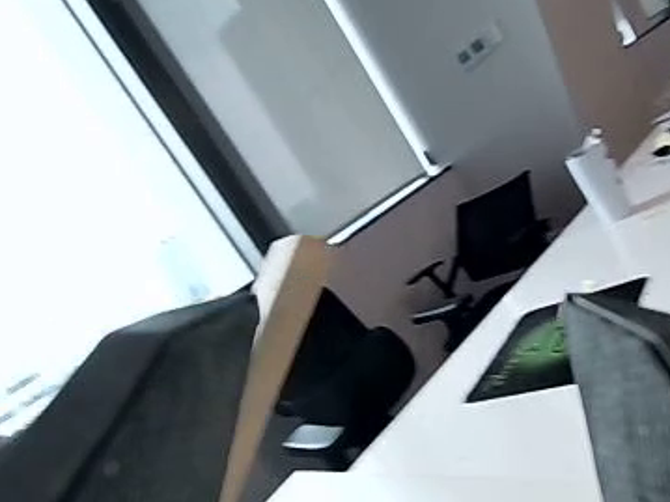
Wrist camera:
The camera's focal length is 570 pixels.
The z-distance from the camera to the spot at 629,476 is 70 millimetres.
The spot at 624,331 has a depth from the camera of 73 millimetres.
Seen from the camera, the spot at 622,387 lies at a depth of 72 millimetres.
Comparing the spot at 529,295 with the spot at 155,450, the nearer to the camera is the spot at 155,450.
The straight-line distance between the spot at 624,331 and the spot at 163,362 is 61 millimetres.
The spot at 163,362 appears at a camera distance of 72 millimetres.
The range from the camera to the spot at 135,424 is 66 millimetres.
